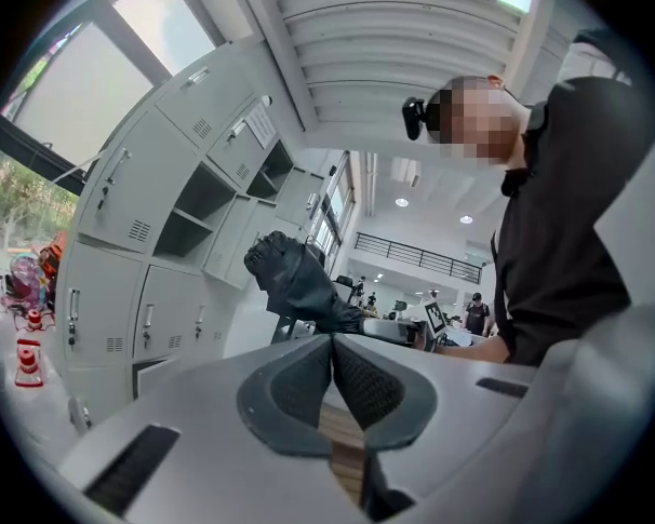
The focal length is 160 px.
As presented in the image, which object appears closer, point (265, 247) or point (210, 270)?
point (265, 247)

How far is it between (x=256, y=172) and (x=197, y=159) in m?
0.354

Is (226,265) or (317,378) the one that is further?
(226,265)

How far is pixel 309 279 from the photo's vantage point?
0.783 ft

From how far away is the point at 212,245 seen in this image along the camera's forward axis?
2.298 feet

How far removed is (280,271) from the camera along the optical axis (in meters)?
0.229

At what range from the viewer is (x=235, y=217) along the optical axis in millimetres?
727

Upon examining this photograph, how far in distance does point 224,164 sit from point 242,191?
0.583 feet

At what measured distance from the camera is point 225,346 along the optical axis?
2.986 feet

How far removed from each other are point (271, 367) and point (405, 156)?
6.655 ft

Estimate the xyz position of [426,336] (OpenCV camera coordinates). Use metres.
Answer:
(0.167, 0.128, 0.237)

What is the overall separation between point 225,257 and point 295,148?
1695mm

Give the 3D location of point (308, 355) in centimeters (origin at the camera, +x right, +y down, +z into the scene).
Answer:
(-1.1, 5.3, 8.5)

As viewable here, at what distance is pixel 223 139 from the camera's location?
1.798 ft

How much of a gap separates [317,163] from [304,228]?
1770 mm

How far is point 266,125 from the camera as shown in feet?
2.365

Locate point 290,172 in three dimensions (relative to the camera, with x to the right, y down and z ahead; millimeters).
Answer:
(-274, -654, 1086)

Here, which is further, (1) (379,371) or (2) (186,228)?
(2) (186,228)

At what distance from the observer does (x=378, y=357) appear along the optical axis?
0.074 meters

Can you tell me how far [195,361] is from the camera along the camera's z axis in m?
0.677

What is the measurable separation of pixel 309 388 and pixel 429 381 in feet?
0.219

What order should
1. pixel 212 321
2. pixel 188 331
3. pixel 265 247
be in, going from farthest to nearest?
pixel 212 321 > pixel 188 331 > pixel 265 247

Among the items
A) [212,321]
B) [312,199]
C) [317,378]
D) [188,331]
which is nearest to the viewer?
[317,378]
